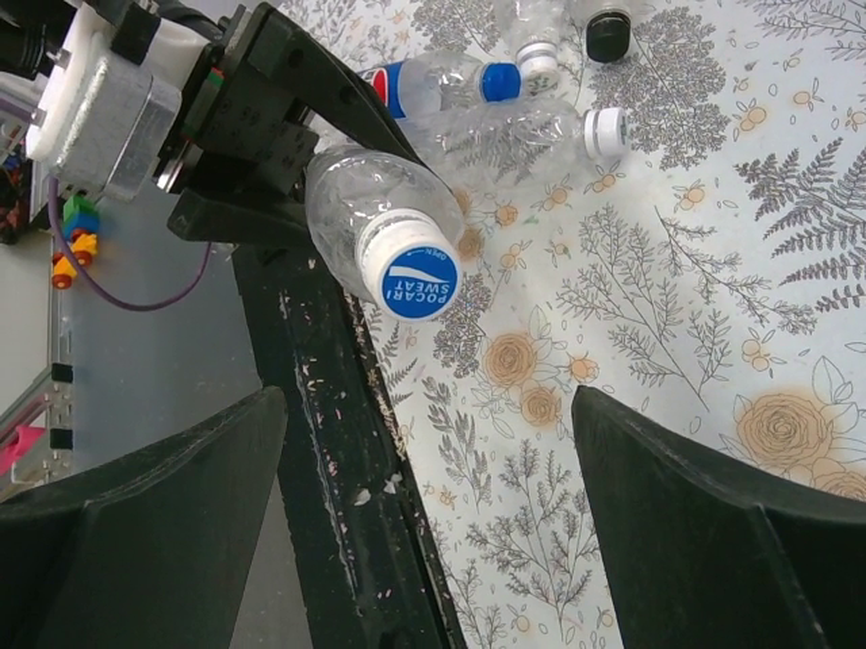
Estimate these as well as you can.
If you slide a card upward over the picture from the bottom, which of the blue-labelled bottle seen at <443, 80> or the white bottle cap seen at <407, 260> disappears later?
the blue-labelled bottle
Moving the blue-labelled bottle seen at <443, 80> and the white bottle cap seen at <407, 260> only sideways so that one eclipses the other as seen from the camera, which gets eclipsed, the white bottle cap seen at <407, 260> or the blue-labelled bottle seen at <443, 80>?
the blue-labelled bottle
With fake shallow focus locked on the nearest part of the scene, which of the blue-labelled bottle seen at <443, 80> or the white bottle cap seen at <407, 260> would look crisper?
the white bottle cap
